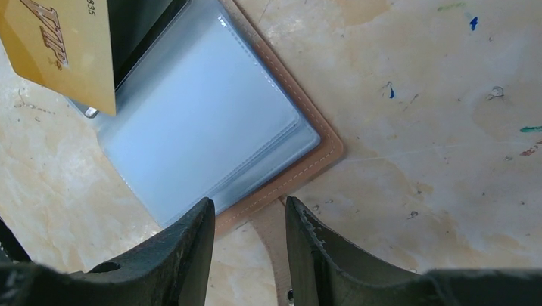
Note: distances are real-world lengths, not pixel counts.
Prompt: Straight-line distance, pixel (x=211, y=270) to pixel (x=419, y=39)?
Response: 155 mm

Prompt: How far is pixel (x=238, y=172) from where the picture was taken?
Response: 145 mm

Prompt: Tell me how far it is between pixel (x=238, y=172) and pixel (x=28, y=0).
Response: 105 mm

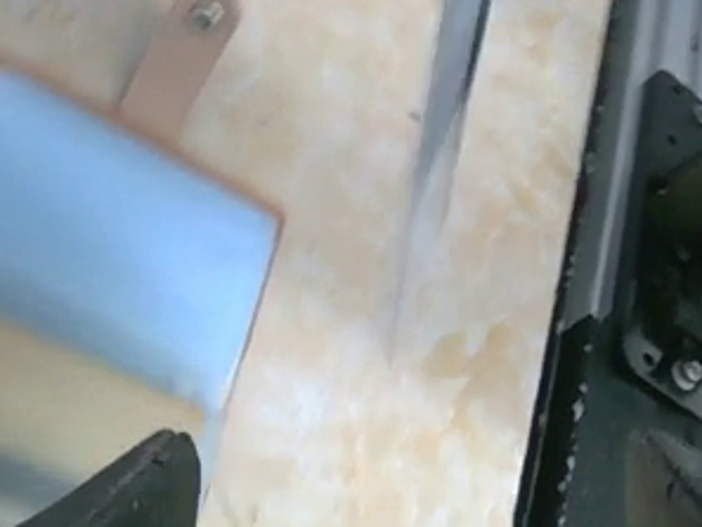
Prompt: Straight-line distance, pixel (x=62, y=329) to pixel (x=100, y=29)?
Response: 117 mm

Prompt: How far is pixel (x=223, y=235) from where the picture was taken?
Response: 319 mm

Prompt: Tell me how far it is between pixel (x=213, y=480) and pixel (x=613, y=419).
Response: 180 mm

